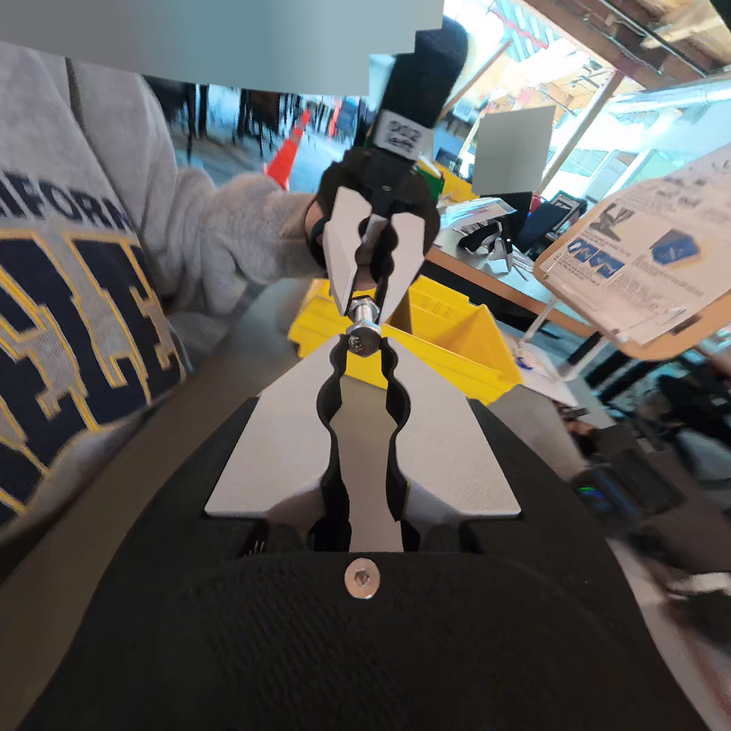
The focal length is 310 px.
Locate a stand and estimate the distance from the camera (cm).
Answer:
(640, 261), 55.3 cm

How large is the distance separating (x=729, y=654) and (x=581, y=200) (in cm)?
289.8

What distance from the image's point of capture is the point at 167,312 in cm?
35.7

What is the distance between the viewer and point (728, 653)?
331mm

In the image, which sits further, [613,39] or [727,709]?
[613,39]

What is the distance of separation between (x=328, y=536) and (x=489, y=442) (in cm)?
22.6

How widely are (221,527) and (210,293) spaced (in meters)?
0.34

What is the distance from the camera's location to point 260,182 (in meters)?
0.32

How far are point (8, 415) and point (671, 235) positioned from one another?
84.1cm

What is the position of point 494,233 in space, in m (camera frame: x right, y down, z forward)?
(0.344, -0.354, 0.820)

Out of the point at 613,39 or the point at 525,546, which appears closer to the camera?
the point at 525,546

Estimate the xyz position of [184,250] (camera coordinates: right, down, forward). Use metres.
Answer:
(-0.189, -0.120, 0.321)

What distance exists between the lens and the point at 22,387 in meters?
0.16

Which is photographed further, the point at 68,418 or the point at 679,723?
the point at 68,418

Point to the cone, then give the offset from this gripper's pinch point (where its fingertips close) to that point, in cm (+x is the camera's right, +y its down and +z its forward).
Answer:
(284, 156), offset (-82.5, -211.2, 296.2)

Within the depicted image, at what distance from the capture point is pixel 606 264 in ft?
1.96

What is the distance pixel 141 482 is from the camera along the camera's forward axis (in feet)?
0.76

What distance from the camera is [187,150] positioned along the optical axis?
274.2 centimetres

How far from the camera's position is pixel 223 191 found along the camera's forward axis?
0.31m
